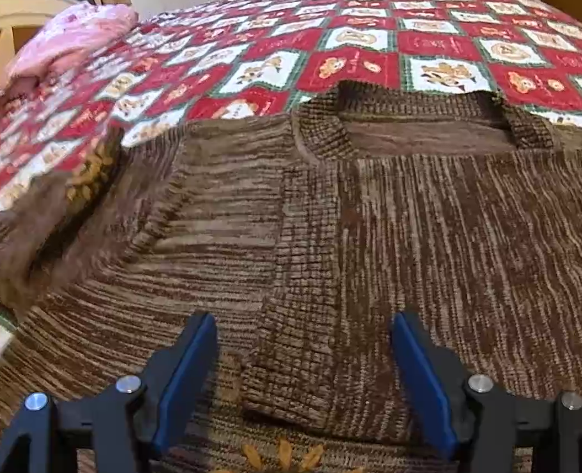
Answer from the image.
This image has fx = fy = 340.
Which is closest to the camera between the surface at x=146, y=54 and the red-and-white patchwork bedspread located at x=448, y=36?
red-and-white patchwork bedspread located at x=448, y=36
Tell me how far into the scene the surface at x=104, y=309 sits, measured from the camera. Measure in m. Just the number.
0.149
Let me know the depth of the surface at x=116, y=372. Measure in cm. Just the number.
12.9
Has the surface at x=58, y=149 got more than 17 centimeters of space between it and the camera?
Yes.
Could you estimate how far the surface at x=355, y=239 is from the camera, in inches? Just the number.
5.9
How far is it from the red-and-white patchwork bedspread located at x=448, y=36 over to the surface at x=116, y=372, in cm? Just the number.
48.3
